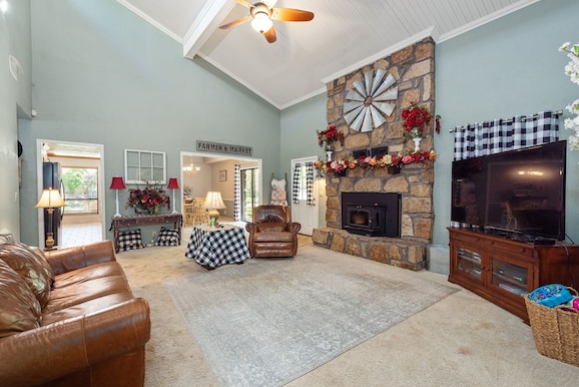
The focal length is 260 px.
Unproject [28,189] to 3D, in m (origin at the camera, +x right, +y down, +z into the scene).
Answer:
(-4.37, -0.06, 4.19)

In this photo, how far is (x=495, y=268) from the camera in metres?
2.77

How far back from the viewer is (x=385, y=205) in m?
4.52

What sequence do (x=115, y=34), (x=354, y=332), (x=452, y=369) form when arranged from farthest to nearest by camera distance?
(x=115, y=34), (x=354, y=332), (x=452, y=369)

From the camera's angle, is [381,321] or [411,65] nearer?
[381,321]

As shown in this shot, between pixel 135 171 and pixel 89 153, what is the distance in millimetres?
4588

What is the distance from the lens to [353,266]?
3979 mm

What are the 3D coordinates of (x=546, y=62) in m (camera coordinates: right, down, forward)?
(2.91, -1.48, 3.03)

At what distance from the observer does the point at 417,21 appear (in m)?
3.76

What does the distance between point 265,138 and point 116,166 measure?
361cm

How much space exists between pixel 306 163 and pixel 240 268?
353 cm

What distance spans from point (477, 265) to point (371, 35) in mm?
3641

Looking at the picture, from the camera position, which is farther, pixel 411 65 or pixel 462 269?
pixel 411 65

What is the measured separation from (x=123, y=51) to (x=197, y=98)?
62.3 inches

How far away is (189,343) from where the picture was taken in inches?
78.0

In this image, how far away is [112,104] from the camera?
4867mm

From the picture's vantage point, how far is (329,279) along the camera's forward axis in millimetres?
3386

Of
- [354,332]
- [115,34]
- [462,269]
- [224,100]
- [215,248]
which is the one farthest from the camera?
[224,100]

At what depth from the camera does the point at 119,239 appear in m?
4.83

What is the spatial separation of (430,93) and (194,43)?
441 centimetres

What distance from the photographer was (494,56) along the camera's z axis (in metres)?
3.44

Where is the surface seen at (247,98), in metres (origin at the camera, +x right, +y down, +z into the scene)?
(-1.10, -2.47, 6.72)

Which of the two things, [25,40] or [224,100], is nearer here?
[25,40]
